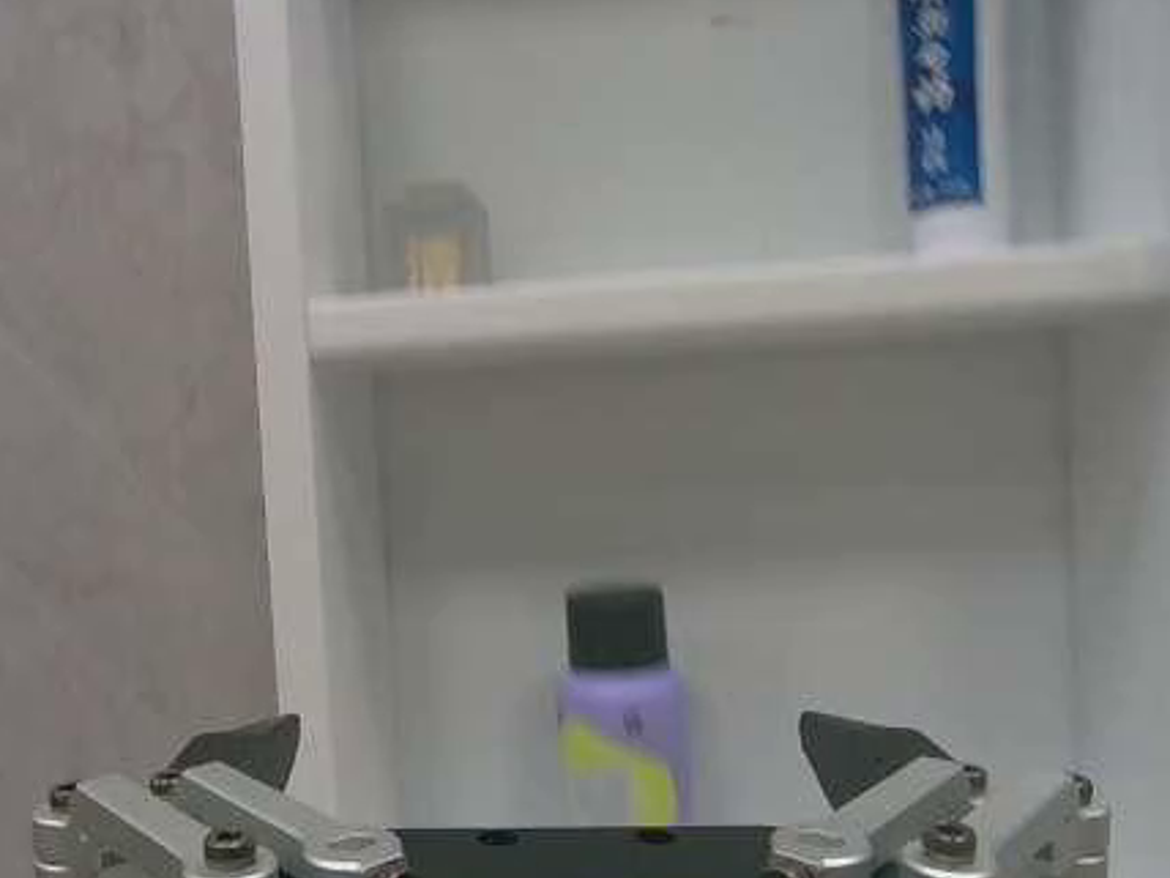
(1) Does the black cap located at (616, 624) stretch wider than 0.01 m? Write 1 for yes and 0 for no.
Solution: 1
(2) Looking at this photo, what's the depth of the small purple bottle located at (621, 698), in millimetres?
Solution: Around 352 mm.
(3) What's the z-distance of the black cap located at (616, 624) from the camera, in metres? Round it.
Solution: Around 0.35 m.
